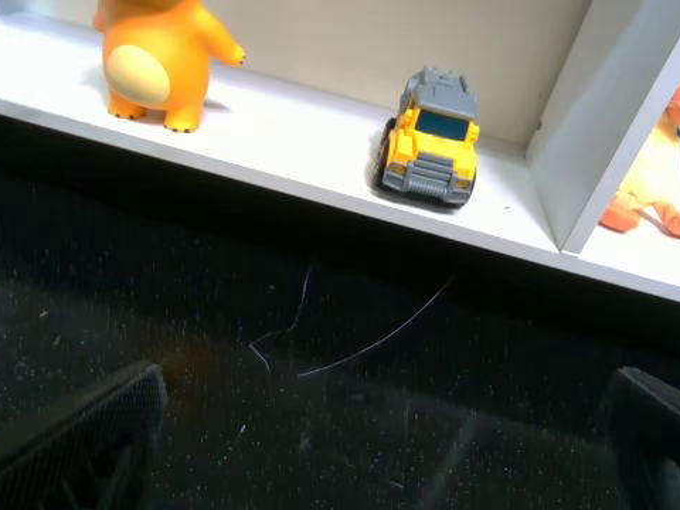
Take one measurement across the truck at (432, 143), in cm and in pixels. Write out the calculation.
Actual span ≈ 7.9 cm
Edge pixels: (420, 195), (450, 73)
Span in the image = √((450 - 420)² + (195 - 73)²) = 126 px
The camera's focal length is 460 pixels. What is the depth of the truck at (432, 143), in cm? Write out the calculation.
Distance from the camera = focal length · actual span / span in the image = 460 · 7.9 / 126 = 28.8 cm
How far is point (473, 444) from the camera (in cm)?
27.4
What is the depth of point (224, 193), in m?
0.442
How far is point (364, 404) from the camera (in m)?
0.281
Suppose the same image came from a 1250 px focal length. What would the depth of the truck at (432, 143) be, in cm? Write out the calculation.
Distance from the camera = focal length · actual span / span in the image = 1250 · 7.9 / 126 = 78.4 cm
